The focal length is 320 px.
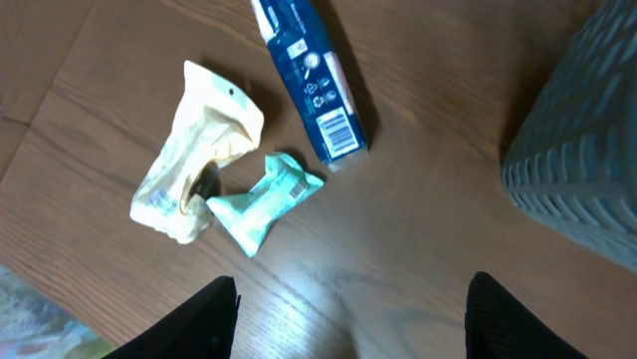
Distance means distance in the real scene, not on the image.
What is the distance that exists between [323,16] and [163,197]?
1.019ft

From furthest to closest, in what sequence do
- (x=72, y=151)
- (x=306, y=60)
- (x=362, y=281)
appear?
1. (x=72, y=151)
2. (x=362, y=281)
3. (x=306, y=60)

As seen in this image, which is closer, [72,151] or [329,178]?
[329,178]

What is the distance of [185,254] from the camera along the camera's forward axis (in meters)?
0.43

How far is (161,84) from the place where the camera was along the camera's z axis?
45.6 cm

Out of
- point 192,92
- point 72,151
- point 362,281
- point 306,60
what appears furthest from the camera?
point 72,151

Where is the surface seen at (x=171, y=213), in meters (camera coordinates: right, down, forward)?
(-0.178, 0.041, 0.385)

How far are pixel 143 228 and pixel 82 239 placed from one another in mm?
100

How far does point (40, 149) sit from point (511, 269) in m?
0.67

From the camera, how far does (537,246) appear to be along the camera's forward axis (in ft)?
1.21

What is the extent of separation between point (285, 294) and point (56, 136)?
414 mm

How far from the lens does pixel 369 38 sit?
1.363 feet

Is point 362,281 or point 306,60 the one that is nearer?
point 306,60

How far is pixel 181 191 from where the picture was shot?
1.244ft

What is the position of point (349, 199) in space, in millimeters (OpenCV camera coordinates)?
(36, 25, 405)

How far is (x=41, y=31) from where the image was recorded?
494 mm

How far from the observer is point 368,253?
397mm

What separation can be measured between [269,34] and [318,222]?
0.23 m

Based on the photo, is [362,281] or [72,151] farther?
[72,151]

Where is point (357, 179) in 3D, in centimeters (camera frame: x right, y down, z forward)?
(4.6, -0.1, 40.6)

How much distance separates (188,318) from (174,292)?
417mm

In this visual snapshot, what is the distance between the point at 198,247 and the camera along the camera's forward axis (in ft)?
1.41

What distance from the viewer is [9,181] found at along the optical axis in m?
0.48
